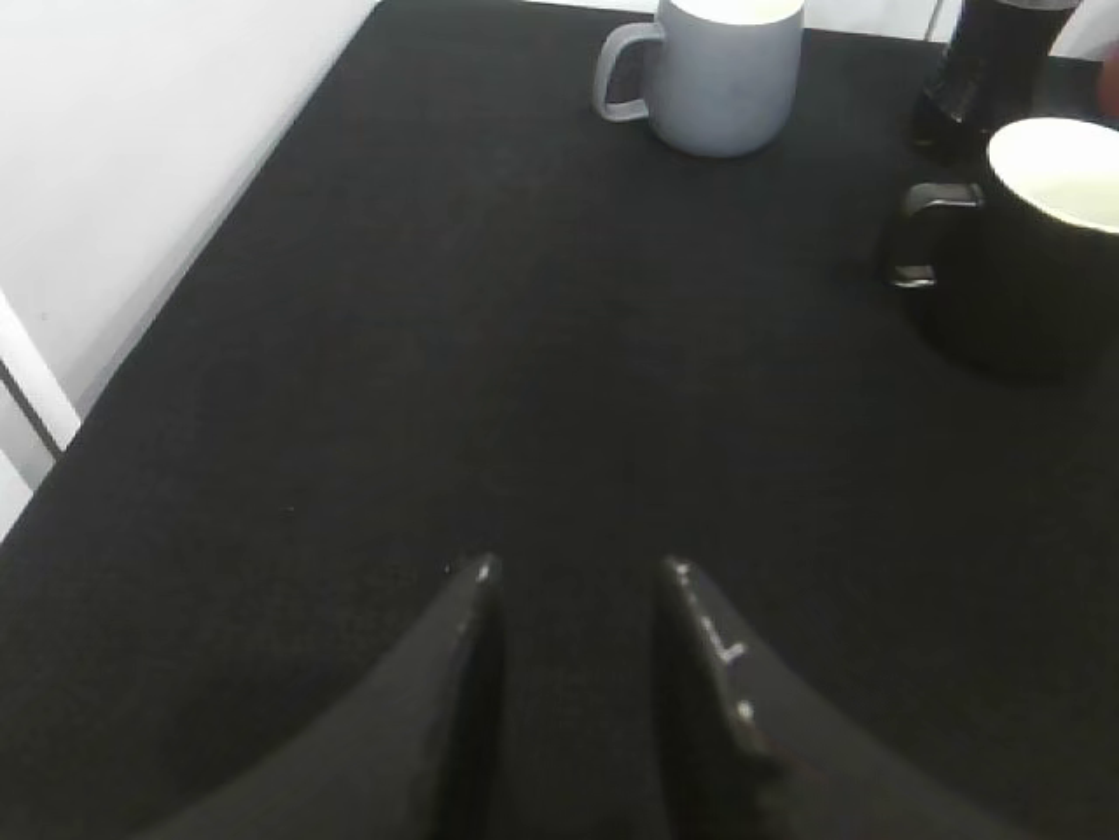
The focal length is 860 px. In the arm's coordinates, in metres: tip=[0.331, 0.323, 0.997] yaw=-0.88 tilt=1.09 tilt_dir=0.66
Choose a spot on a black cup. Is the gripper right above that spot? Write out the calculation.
Black cup: pixel (1004, 261)
Spot straight below the gripper: below the picture
Error right in the picture ≈ 0.197 m
Error up in the picture ≈ 0.238 m
Picture right, in the arm's axes = (cos(yaw), sin(yaw)) = (cos(-0.88), sin(-0.88)) = (0.637, -0.771)
Picture up, in the arm's axes = (-sin(yaw), cos(yaw)) = (0.771, 0.637)
Move = error right × picture right + error up × picture up = 0.197 × (0.637, -0.771) + 0.238 × (0.771, 0.637) = (0.309, 0.000) m
New position = tip + move = (0.331, 0.323) + (0.309, 0.000) = (0.640, 0.323) m
Distance to move = √(0.309² + 0.000²) = 0.309 m
Lined up (within 0.02 m)? 0.309 ≥ 0.02, so no
